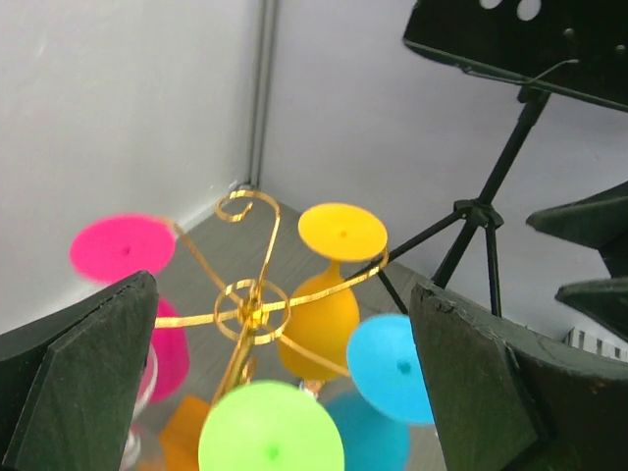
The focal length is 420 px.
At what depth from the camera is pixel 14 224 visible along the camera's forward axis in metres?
0.53

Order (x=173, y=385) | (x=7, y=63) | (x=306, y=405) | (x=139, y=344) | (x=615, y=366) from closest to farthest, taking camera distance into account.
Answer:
(x=615, y=366) < (x=139, y=344) < (x=306, y=405) < (x=173, y=385) < (x=7, y=63)

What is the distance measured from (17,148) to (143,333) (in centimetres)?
48.9

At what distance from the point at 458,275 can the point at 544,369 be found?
814mm

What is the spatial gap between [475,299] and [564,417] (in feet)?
2.75

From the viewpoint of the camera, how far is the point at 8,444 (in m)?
0.07

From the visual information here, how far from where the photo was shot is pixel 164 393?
391mm

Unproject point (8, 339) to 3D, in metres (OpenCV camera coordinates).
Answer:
(-0.063, 0.021, 0.083)

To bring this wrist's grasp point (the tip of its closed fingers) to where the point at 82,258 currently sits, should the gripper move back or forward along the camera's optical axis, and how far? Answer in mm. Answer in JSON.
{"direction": "forward", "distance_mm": 150}

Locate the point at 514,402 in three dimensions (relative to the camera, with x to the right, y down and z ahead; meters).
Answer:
(0.038, 0.032, 0.082)

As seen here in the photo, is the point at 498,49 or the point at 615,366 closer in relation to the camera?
the point at 615,366

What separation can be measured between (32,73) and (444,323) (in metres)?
0.55

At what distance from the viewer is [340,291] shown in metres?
0.40

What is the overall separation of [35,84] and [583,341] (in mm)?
945

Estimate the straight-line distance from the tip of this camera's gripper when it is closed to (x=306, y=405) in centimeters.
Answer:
11.9

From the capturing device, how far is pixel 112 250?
1.013ft

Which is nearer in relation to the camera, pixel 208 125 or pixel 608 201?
pixel 608 201

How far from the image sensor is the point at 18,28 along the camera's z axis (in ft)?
1.44

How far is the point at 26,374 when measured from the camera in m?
0.07

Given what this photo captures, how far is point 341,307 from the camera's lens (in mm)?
400

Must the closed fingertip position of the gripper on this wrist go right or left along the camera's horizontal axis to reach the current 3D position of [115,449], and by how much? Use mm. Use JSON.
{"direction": "left", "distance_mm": 43}

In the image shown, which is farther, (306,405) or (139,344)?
(306,405)

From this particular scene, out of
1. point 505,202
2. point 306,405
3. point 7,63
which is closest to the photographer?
point 306,405

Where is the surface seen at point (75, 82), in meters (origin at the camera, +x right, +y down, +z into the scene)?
(-0.304, -0.194, 0.520)

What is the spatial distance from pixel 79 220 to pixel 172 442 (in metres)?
0.35

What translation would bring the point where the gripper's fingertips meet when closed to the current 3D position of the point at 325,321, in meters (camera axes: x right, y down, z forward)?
(0.021, 0.061, 0.247)

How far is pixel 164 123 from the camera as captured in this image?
688 millimetres
